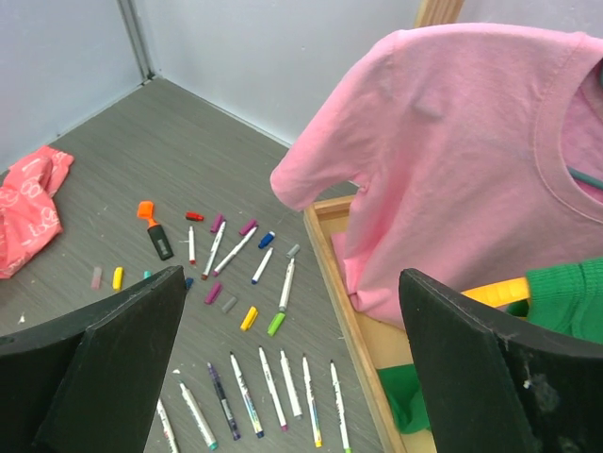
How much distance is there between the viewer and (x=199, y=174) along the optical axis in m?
0.809

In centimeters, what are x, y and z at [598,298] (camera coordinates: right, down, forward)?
(16.2, 3.6, 19.6)

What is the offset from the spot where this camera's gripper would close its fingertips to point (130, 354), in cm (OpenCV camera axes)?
(-4.3, 1.6, -4.9)

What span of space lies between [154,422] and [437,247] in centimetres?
46.8

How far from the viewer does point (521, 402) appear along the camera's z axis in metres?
0.069

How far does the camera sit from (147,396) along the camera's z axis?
11.3 cm

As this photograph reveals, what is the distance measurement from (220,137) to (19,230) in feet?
1.462

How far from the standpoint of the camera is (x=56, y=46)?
79.4cm

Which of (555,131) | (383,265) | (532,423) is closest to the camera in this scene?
(532,423)

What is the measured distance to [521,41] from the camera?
25.5 centimetres

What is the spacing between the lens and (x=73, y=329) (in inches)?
3.26

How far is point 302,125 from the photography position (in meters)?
0.822

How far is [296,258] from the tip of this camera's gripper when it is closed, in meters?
0.559

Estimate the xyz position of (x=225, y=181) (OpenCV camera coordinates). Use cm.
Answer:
(-15.3, -10.6, 80.1)

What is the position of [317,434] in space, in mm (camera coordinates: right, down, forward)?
(30, 297, 537)

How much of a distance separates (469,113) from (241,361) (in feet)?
1.583

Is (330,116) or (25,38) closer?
(330,116)

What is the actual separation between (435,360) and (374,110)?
0.275m

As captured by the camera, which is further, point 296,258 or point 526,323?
point 296,258

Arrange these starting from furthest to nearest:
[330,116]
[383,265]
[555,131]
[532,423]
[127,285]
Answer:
1. [127,285]
2. [383,265]
3. [330,116]
4. [555,131]
5. [532,423]

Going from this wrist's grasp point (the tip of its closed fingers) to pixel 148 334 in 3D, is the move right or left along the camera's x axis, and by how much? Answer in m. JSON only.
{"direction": "left", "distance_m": 0.043}

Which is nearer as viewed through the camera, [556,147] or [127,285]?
[556,147]

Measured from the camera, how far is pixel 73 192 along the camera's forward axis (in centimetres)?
75.9

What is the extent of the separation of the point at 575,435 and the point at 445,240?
38.9 cm

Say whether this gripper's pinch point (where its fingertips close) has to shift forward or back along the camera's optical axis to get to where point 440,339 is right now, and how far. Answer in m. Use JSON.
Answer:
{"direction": "back", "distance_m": 0.042}

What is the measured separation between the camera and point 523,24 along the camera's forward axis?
1.503 feet

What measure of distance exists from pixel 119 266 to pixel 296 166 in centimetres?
44.4
